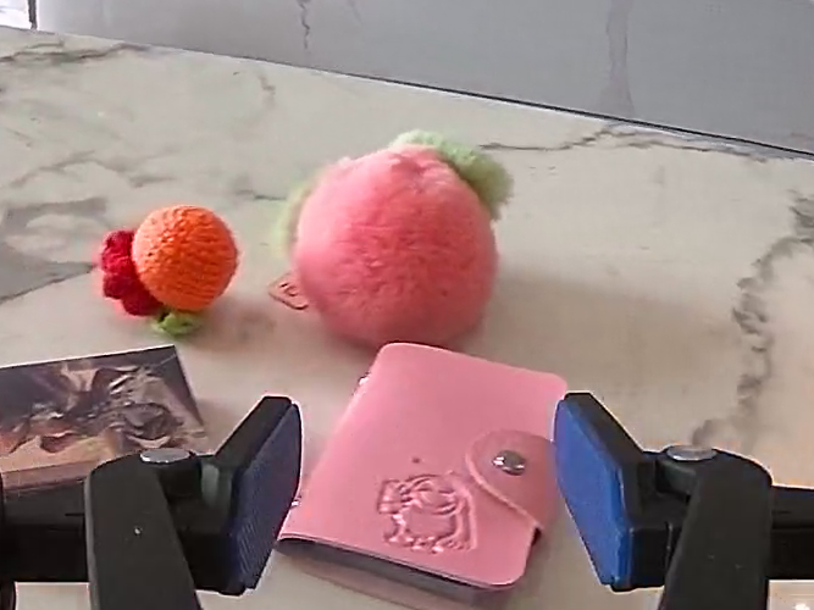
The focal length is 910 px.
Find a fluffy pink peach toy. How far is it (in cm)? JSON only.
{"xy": [391, 240], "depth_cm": 33.8}
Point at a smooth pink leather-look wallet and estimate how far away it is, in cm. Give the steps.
Position in the image: (425, 505)
Opposite edges: (328, 441), (552, 514)
Size in pixels = √((552 − 328)² + (514 − 441)²) = 236 px
Actual size ≈ 7.5 cm
Distance from the camera = focal length × actual size ÷ size in pixels = 910 × 7.5 ÷ 236 = 28.9 cm
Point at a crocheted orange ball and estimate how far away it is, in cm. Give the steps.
Position in the image: (181, 247)
Opposite edges: (145, 218), (224, 292)
Size in pixels = √((224 − 145)² + (292 − 218)²) = 108 px
Actual size ≈ 4.1 cm
Distance from the camera = focal length × actual size ÷ size in pixels = 910 × 4.1 ÷ 108 = 34.5 cm
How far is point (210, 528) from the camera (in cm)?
9.7
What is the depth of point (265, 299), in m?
0.378
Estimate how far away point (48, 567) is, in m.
0.092
